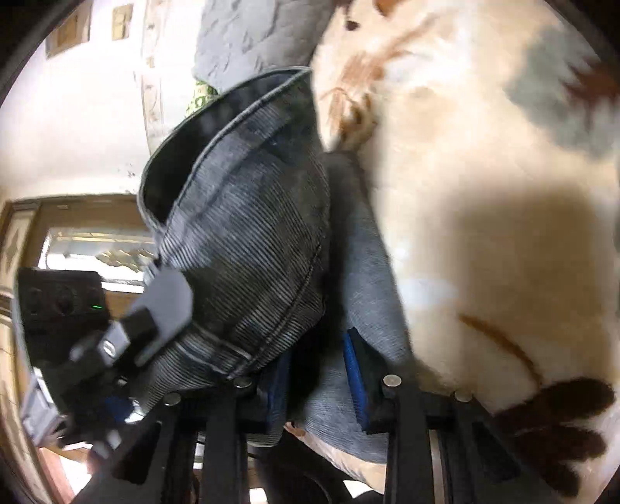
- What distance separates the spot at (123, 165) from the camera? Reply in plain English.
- Estimated at 95.1 cm.
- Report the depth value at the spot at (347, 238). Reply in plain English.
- Estimated at 12.5 cm.
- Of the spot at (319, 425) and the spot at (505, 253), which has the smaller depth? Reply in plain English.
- The spot at (505, 253) is nearer the lens.
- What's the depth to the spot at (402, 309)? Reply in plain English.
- The spot at (402, 309) sits about 10.2 cm away.
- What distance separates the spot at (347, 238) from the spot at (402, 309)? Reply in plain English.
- Somewhere around 4.7 cm.
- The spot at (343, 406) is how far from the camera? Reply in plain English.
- The camera is 9.4 cm from the spot at (343, 406).
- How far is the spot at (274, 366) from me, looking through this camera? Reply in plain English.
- I'd say 8.8 cm.
